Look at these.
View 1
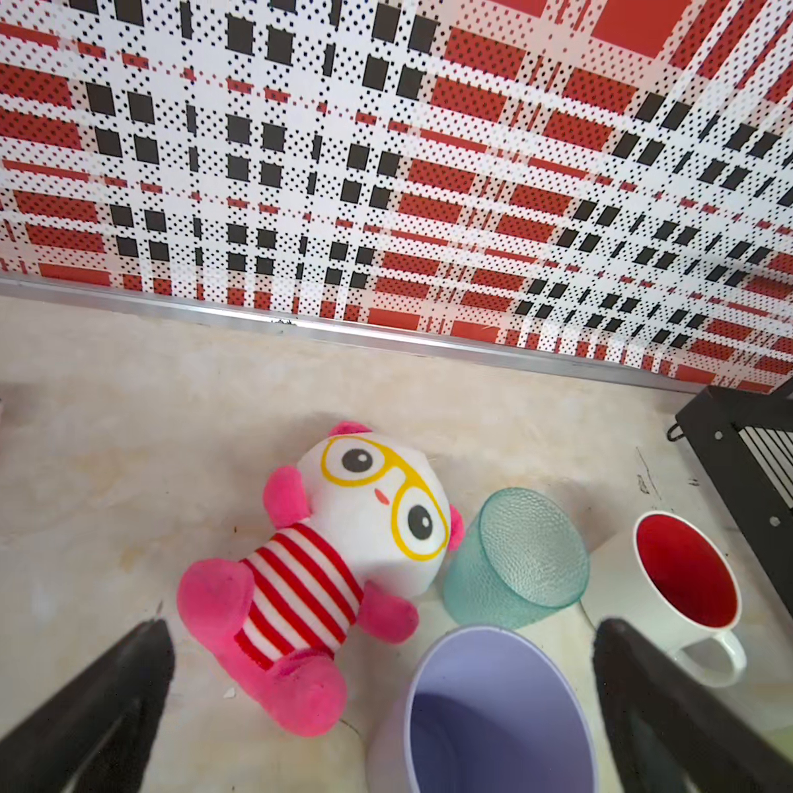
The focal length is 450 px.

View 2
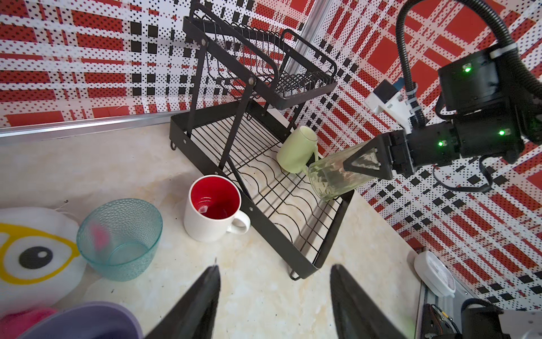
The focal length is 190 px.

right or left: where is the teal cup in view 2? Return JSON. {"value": "left"}
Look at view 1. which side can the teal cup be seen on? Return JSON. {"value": "right"}
